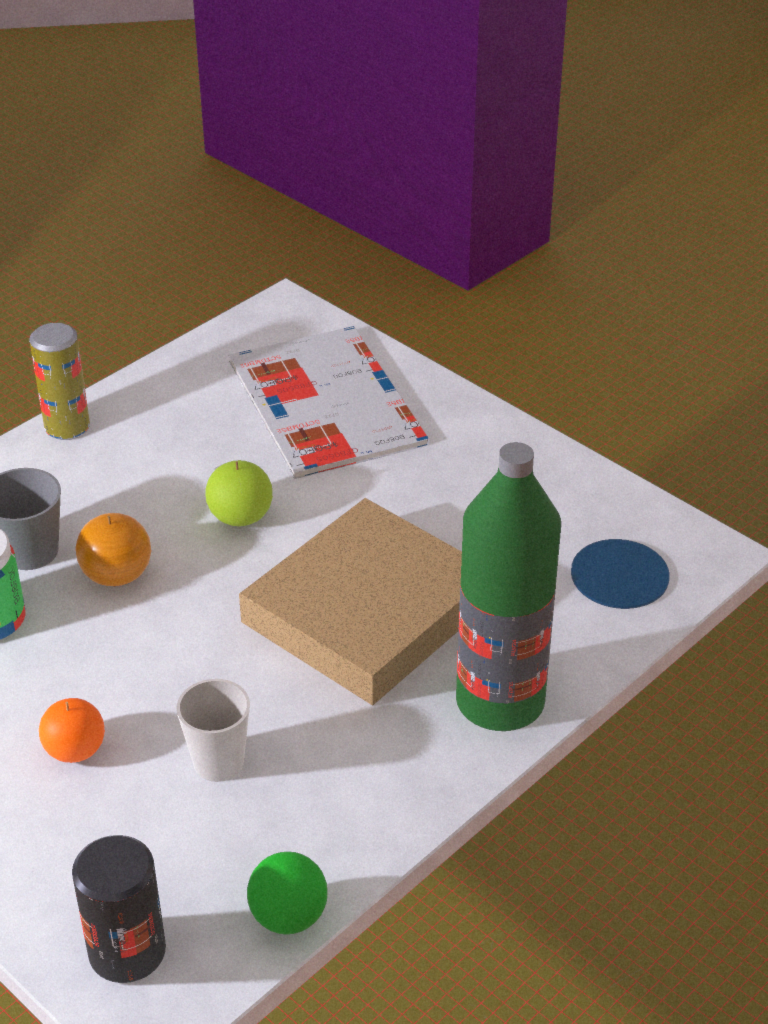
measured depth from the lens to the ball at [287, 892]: 4.7 ft
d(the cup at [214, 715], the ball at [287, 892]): 0.8 ft
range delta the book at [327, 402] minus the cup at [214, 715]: 1.3 ft
